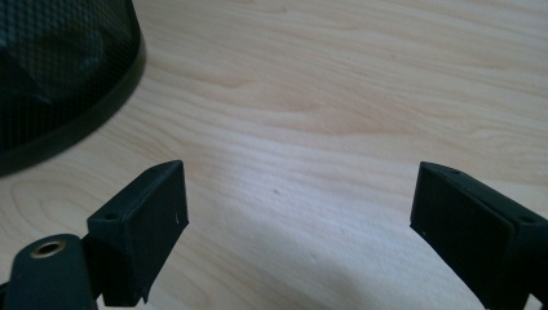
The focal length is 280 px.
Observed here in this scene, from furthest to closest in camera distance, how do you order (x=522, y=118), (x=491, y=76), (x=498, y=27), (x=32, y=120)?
(x=498, y=27) > (x=491, y=76) > (x=522, y=118) > (x=32, y=120)

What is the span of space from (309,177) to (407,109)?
8.6 centimetres

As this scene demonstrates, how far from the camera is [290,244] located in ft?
0.442

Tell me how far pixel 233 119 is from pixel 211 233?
2.87 inches

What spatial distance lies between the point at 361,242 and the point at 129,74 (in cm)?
18.5

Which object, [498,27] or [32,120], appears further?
[498,27]

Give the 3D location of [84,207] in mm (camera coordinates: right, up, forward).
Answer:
(-97, -27, 144)

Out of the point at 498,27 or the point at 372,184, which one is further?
the point at 498,27

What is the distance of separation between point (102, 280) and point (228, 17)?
0.232 meters

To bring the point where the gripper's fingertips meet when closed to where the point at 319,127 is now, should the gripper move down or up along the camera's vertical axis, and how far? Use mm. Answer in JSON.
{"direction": "up", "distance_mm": 24}

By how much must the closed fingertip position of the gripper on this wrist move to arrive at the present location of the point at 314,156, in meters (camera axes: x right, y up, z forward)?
(0.015, 0.005, 0.050)

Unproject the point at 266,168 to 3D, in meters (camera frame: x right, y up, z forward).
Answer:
(-0.004, -0.008, 0.158)

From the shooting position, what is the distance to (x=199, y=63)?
207mm

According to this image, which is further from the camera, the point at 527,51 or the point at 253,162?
the point at 527,51

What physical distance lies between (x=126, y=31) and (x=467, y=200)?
0.210 m

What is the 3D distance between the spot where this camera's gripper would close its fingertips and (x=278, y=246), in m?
0.044

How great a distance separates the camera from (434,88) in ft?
0.643

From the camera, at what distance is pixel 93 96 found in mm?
169

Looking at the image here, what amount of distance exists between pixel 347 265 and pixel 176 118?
130 mm

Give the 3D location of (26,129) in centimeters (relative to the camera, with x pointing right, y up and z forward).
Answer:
(-13.3, 1.3, 15.0)

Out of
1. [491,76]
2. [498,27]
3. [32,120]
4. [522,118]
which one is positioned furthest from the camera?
[498,27]

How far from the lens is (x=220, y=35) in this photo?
227mm

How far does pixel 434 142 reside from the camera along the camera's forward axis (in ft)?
0.556

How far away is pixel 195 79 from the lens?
197mm

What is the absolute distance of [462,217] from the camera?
0.072 metres

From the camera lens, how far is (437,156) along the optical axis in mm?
164

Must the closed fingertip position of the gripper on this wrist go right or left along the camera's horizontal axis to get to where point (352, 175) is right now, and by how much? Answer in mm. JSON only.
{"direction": "right", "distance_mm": 35}
